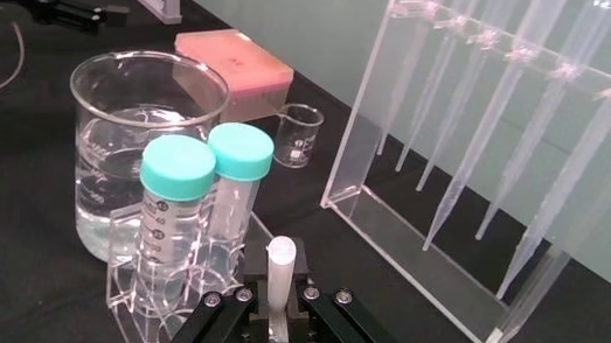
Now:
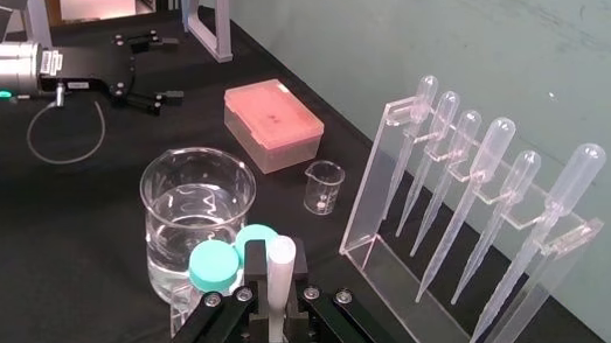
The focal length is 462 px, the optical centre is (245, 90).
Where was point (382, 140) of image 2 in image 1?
[384, 43]
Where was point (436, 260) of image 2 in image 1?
[456, 184]
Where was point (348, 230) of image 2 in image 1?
[333, 177]
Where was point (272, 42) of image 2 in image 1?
hidden
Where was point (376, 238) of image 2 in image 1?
[362, 190]
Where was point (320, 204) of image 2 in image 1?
[294, 153]
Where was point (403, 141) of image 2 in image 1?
[412, 41]
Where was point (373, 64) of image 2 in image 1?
[328, 48]
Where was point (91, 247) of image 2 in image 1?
out of view
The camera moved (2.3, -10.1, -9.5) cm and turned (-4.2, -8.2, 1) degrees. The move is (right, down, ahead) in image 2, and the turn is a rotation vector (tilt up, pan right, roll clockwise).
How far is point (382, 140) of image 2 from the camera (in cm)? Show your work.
Same point in image 1: (384, 43)
Lens distortion: small
Corrected for the turn = (384, 43) rotated by (4.2, 8.2, -1) degrees = (461, 2)
Disparity in y = 2 - 140 = -138 px
Pixels from centre = 2 - 90 = -88 px
Depth = (focal length × move down - pixels from centre × move ahead) / disparity = (462 × (-10.1) - (-88) × (-9.5)) / (-138) = (-4666.2 - 836) / (-138) = -5502.2 / (-138) = 39.9 cm
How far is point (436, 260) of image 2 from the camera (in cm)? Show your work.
Same point in image 1: (456, 184)
Lens distortion: small
Corrected for the turn = (456, 184) rotated by (4.2, 8.2, -1) degrees = (540, 151)
Disparity in y = 151 - 260 = -109 px
Pixels from centre = 151 - 90 = 61 px
Depth = (focal length × move down - pixels from centre × move ahead) / disparity = (462 × (-10.1) - 61 × (-9.5)) / (-109) = (-4666.2 - (-579.5)) / (-109) = -4086.7 / (-109) = 37.5 cm
